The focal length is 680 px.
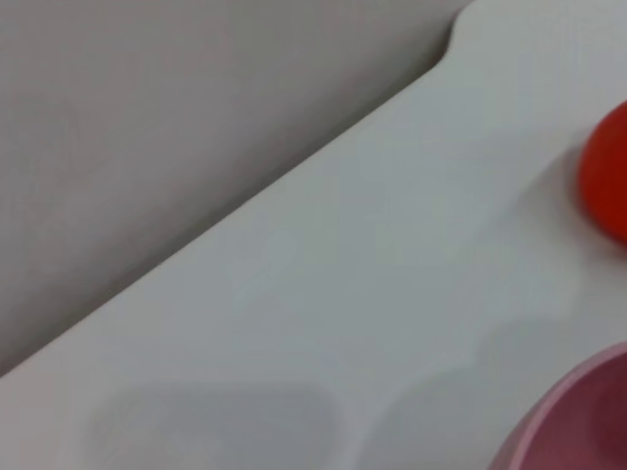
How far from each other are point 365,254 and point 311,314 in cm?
4.4

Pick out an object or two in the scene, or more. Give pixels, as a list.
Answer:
- bowl [583, 448]

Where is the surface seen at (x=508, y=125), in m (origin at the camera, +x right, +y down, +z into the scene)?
(0.111, -0.063, 0.394)

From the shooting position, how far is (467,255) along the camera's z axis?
342 millimetres

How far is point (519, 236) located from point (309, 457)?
0.508ft

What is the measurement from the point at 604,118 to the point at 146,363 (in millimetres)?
260

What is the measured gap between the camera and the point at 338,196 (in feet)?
1.21

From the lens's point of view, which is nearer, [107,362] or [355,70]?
[107,362]

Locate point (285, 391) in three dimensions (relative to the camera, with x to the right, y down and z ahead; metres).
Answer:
(-0.012, 0.070, 0.302)

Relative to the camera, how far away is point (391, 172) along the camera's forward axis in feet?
1.24

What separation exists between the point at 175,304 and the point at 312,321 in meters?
0.07

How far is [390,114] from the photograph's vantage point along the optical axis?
40.4 centimetres

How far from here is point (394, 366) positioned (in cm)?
30.8

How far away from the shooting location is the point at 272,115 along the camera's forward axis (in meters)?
0.38

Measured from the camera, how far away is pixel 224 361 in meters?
0.31

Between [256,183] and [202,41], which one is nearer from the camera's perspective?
[202,41]

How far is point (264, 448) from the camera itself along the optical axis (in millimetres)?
287

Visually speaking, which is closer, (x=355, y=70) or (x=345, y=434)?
(x=345, y=434)
